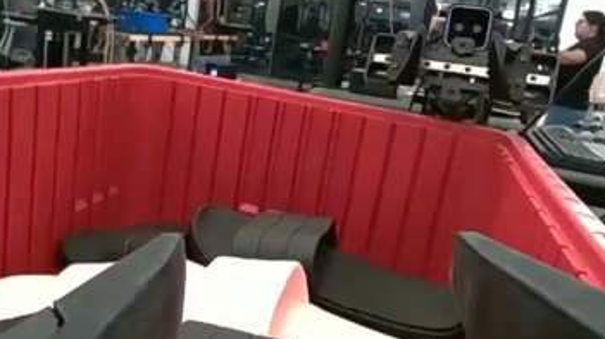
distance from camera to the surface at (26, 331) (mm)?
It's 64 mm away.
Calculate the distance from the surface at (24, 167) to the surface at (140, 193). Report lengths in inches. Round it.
Roughly 7 in.
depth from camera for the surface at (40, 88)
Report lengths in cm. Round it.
Around 46 cm.
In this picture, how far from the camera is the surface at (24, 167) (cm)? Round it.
I'd estimate 46 cm.
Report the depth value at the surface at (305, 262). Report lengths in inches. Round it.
It's roughly 19 in from the lens.
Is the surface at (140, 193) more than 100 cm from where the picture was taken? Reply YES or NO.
NO
